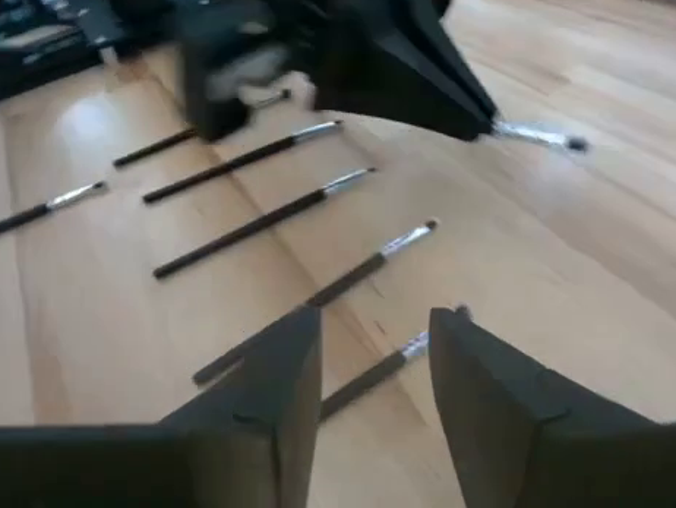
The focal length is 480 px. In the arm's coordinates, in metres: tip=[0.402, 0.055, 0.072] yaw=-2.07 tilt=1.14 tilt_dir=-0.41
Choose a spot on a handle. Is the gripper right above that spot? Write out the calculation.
Handle: pixel (27, 215)
Spot straight below the gripper: (407, 466)
Offset right in the image ≈ -0.228 m
Offset up in the image ≈ 0.165 m
Image right, in the arm's axes = (cos(yaw), sin(yaw)) = (cos(-2.07), sin(-2.07)) = (-0.479, -0.878)
Image up, in the arm's axes = (-sin(yaw), cos(yaw)) = (0.878, -0.479)
Move = offset right × image right + offset up × image up = -0.228 × (-0.479, -0.878) + 0.165 × (0.878, -0.479) = (0.254, 0.121) m
Target = tip + move = (0.402, 0.055) + (0.254, 0.121) = (0.656, 0.176) m
Distance to move = √(0.254² + 0.121²) = 0.281 m
Lined up (within 0.02 m)? 0.281 ≥ 0.02, so no
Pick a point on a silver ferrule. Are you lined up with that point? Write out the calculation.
Silver ferrule: pixel (95, 188)
Spot straight below the gripper: (407, 466)
Offset right in the image ≈ -0.190 m
Offset up in the image ≈ 0.189 m
Image right, in the arm's axes = (cos(yaw), sin(yaw)) = (cos(-2.07), sin(-2.07)) = (-0.479, -0.878)
Image up, in the arm's axes = (-sin(yaw), cos(yaw)) = (0.878, -0.479)
Move = offset right × image right + offset up × image up = -0.190 × (-0.479, -0.878) + 0.189 × (0.878, -0.479) = (0.257, 0.076) m
Target = tip + move = (0.402, 0.055) + (0.257, 0.076) = (0.659, 0.131) m
Distance to move = √(0.257² + 0.076²) = 0.268 m
Lined up (within 0.02 m)? 0.268 ≥ 0.02, so no
